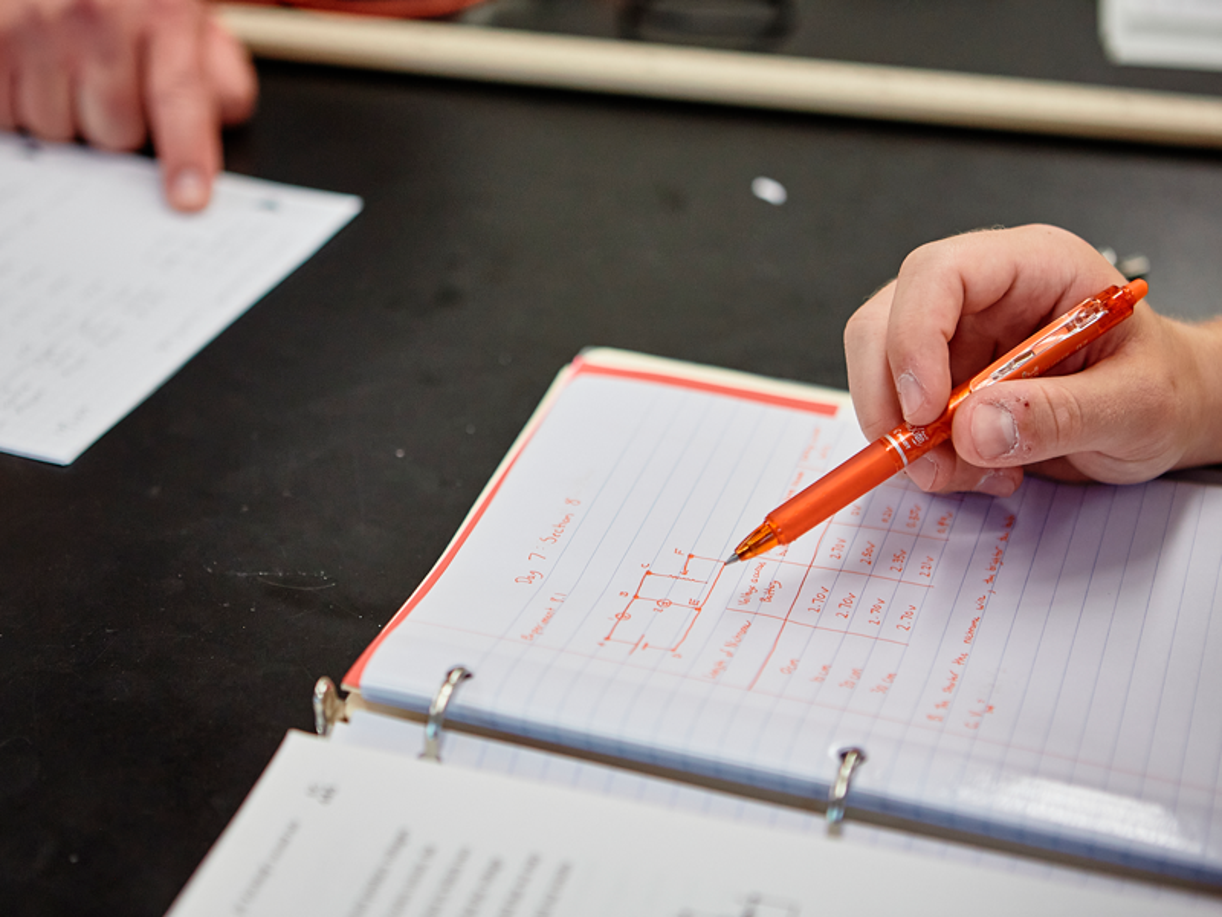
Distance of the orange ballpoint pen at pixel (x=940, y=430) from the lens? 42.5 centimetres or so.
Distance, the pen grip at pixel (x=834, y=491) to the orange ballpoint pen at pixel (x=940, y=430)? It's about 3.4 centimetres.
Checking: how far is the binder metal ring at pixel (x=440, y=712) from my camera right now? Depth: 38.3 centimetres.
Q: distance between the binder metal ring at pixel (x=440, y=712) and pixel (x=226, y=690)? It comes to 6.5 centimetres.
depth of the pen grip 41.7 centimetres or so.
